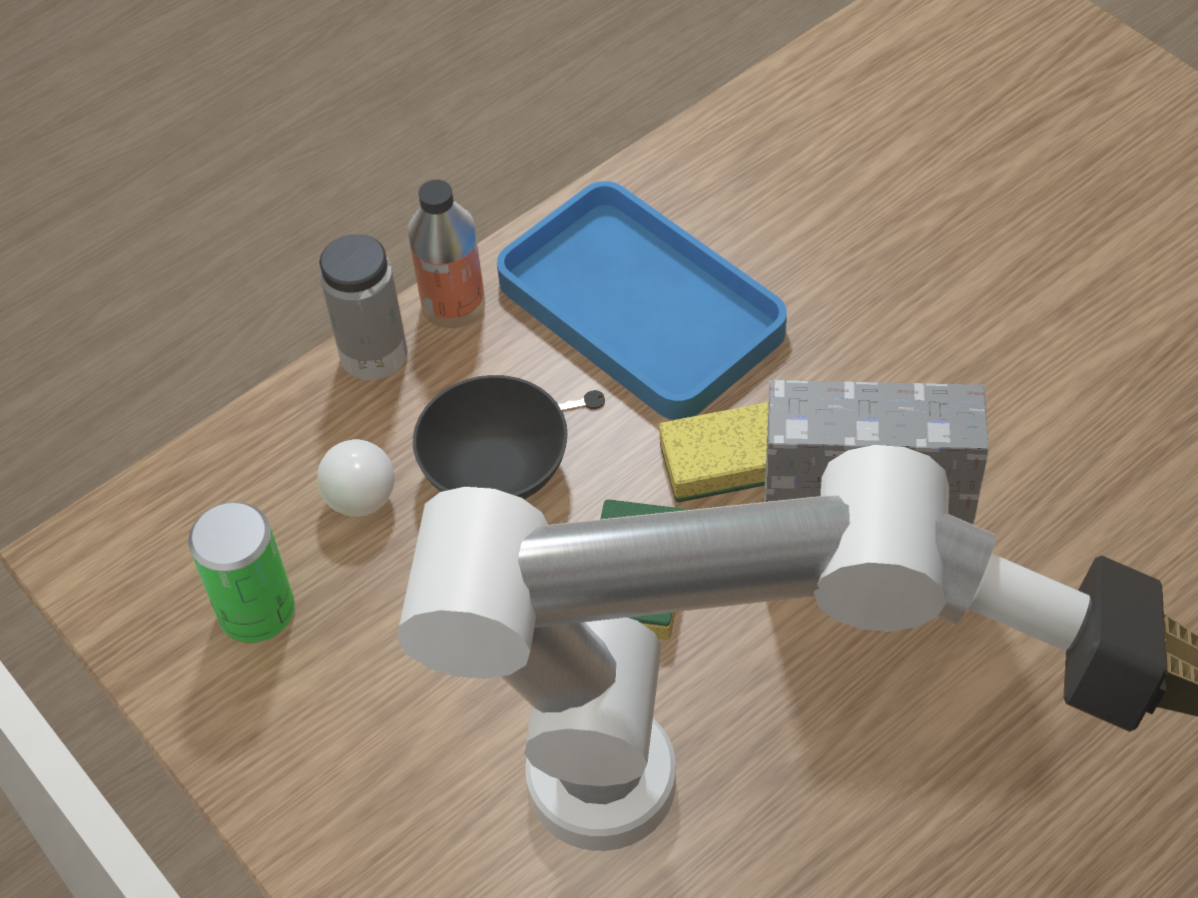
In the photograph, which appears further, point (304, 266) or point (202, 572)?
point (304, 266)

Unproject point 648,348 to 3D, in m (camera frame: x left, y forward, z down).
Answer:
(-0.046, 1.793, -0.093)

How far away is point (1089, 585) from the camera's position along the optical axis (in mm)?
1373

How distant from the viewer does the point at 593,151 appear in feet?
10.639

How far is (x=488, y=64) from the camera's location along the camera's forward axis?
3376 mm

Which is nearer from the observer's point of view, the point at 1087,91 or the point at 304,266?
the point at 1087,91

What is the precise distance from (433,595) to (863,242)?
758 millimetres

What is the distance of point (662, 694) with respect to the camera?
1585 mm

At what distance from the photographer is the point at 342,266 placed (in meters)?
1.687

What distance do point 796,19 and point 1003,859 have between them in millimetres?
2197

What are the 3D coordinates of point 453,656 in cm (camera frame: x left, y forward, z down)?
(9.7, 129.9, 13.9)

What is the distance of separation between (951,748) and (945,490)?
0.282m

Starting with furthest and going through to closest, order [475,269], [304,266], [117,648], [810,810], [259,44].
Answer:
[259,44]
[304,266]
[475,269]
[117,648]
[810,810]

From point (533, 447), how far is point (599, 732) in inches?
16.55

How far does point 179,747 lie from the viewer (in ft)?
5.174

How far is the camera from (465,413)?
5.693 ft

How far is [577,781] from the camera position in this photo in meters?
1.432
